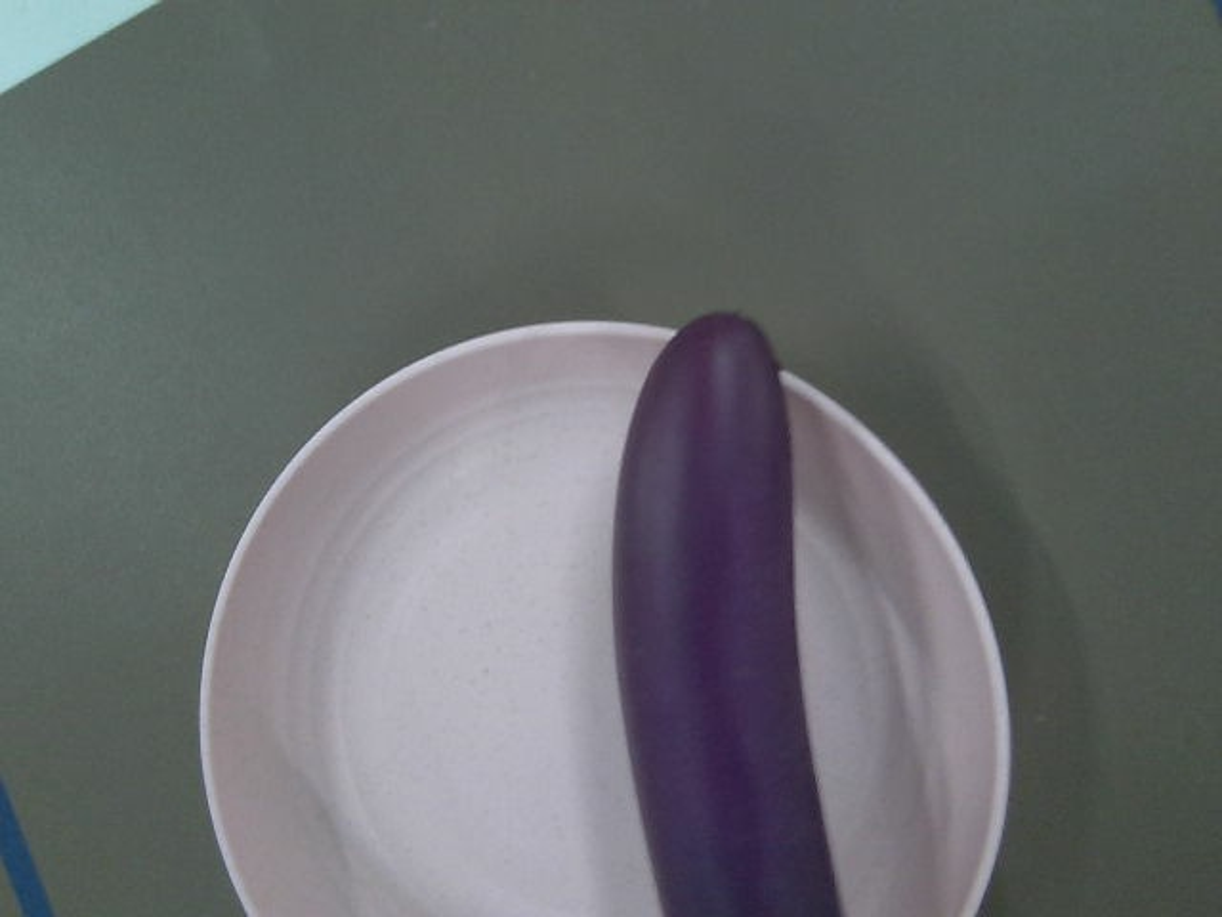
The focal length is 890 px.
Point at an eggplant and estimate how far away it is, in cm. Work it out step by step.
Position in the image: (707, 629)
Edges: (615, 632), (793, 612)
Size in the image = sqrt((793 - 615)^2 + (632 - 612)^2) = 179 px
True size: about 4.2 cm
Depth = focal length * true size / size in the image = 890 * 4.2 / 179 = 20.9 cm
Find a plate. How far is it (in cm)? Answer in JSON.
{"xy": [413, 730], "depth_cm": 24.5}
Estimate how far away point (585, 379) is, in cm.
22.4
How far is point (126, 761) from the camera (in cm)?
26.7
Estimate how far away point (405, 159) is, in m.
0.247
